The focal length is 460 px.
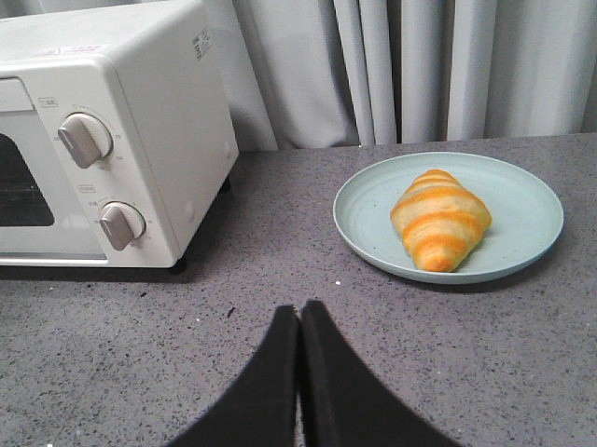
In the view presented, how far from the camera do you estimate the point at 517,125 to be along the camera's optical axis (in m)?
0.583

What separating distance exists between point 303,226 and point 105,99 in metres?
0.226

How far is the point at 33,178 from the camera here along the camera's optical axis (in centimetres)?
37.6

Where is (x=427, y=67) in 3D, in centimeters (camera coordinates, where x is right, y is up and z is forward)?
(14.8, 17.3, 54.4)

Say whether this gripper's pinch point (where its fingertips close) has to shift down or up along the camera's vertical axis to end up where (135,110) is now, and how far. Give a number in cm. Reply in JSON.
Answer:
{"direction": "up", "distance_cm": 10.8}

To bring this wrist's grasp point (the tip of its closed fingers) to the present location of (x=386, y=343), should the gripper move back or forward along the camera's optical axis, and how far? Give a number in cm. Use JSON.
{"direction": "forward", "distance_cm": 22.1}

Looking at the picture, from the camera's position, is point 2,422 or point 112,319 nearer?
point 2,422

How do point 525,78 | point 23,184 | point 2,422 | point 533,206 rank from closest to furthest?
1. point 2,422
2. point 23,184
3. point 533,206
4. point 525,78

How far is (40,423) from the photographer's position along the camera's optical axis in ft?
1.045

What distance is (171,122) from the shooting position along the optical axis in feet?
1.279

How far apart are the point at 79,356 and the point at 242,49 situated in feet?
1.272

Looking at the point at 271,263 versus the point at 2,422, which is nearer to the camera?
the point at 2,422

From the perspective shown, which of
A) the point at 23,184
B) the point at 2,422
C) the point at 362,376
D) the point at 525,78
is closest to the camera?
the point at 362,376

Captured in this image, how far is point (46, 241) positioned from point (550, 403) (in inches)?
16.37

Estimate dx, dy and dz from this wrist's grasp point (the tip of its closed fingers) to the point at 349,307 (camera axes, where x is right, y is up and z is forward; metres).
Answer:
(0.038, -0.045, 0.253)

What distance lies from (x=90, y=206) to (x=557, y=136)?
0.529 m

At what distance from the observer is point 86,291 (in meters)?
0.431

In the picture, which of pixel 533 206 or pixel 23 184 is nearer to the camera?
pixel 23 184

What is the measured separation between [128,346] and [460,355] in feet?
0.833

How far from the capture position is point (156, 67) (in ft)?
1.209

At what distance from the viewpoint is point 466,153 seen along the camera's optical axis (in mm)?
557

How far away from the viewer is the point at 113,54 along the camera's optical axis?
321mm

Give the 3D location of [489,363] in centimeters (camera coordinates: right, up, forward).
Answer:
(12.7, -10.2, 31.2)

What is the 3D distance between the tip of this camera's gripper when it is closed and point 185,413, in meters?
0.234

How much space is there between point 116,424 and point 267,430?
0.297 meters

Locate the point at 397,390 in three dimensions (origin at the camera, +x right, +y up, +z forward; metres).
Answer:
(0.063, -0.118, 0.305)

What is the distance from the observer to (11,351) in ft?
1.240
